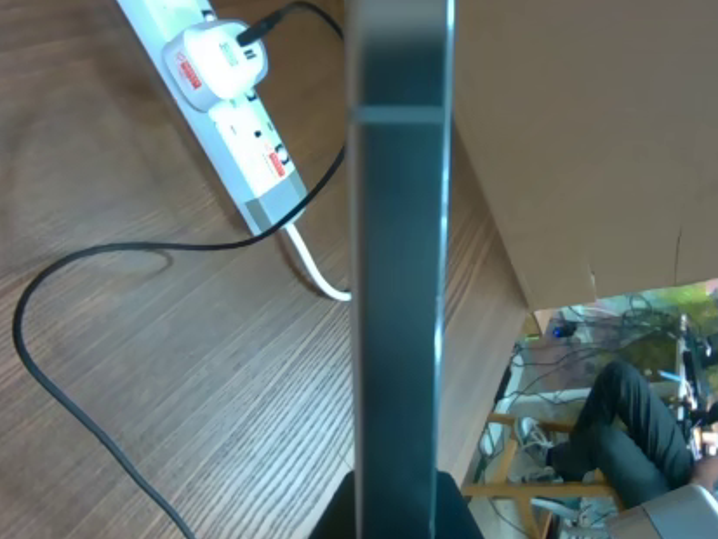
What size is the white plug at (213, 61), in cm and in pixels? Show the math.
True size ~ 6.5 cm
Edges: (174, 80), (257, 41)
Size in the image = sqrt((257 - 174)**2 + (80 - 41)**2) = 92 px
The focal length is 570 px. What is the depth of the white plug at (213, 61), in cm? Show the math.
Depth = focal length * true size / size in the image = 570 * 6.5 / 92 = 40.3 cm
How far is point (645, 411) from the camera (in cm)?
165.8
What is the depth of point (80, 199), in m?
0.337
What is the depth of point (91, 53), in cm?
35.6
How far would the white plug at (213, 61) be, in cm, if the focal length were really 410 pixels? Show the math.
Depth = focal length * true size / size in the image = 410 * 6.5 / 92 = 29.0 cm
